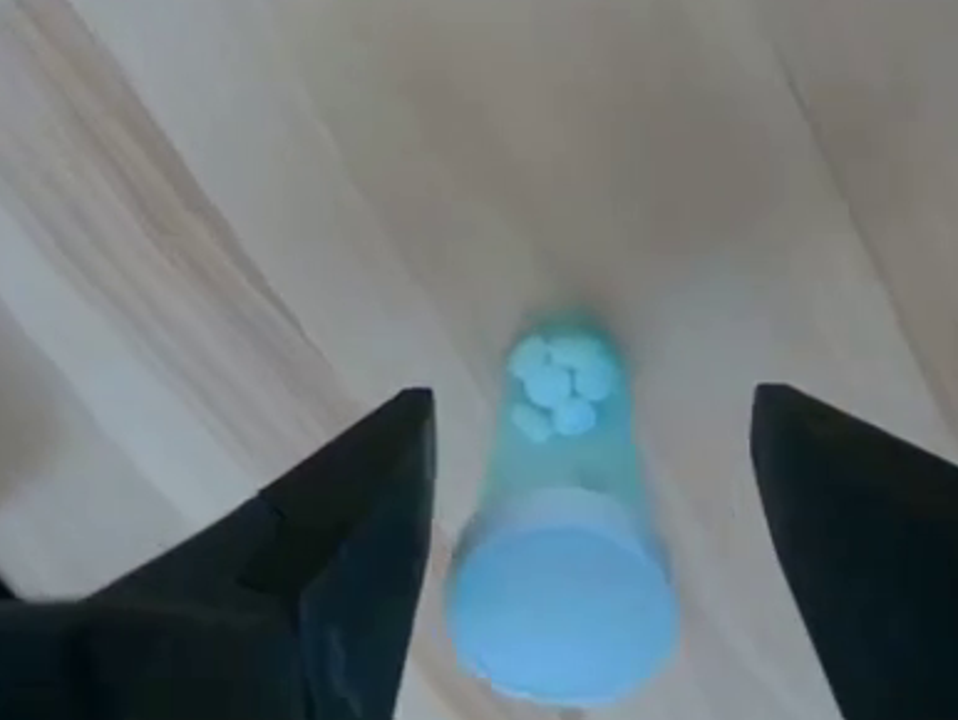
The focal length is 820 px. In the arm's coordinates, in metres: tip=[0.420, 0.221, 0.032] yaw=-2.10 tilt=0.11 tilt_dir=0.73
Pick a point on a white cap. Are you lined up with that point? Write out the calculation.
White cap: at (562, 604)
Going straight down, the gripper lands at: (610, 431)
Gap right in the image ≈ -0.005 m
Gap up in the image ≈ -0.010 m
Image right, in the arm's axes = (cos(yaw), sin(yaw)) = (cos(-2.10), sin(-2.10)) = (-0.505, -0.863)
Image up, in the arm's axes = (-sin(yaw), cos(yaw)) = (0.863, -0.505)
Move = gap right · image right + gap up · image up = -0.005 · (-0.505, -0.863) + (-0.010) · (0.863, -0.505) = (-0.006, 0.009) m
Target = tip + move = (0.420, 0.221) + (-0.006, 0.009) = (0.414, 0.230) m
Distance to move = √((-0.006)² + 0.009²) = 0.011 m
Lined up (within 0.02 m)? 0.011 < 0.02, so yes
